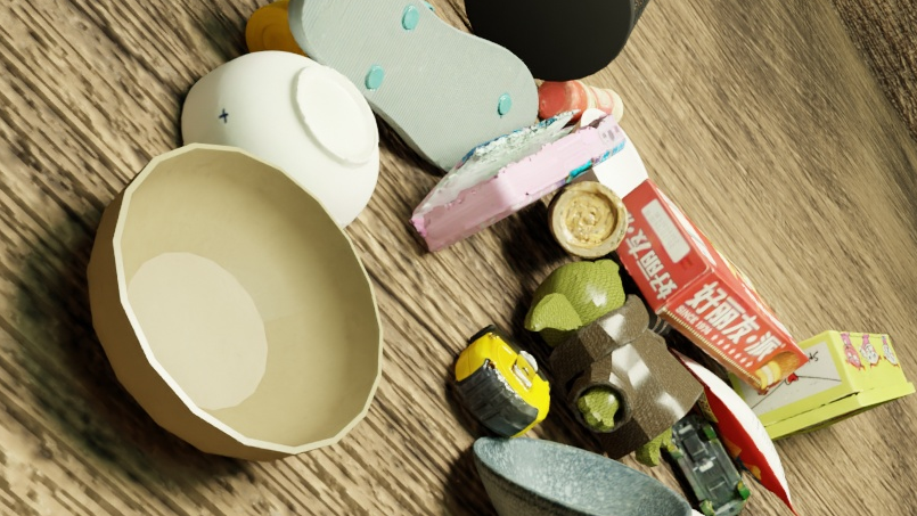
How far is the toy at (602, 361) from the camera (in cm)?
75.1
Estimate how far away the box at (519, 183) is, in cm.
76.3
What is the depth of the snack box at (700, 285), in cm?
91.9
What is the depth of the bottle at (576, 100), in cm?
96.1
